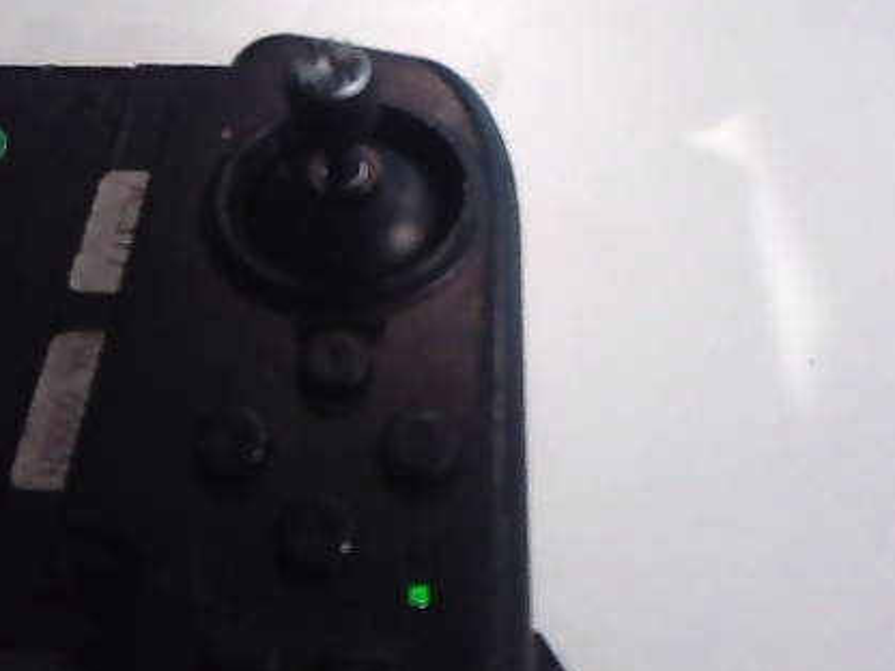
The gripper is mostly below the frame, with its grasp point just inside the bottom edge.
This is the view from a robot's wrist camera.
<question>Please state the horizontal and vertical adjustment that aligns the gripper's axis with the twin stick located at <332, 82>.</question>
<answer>Right by 1 mm and up by 47 mm.</answer>
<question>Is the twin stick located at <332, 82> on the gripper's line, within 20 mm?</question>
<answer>No.</answer>
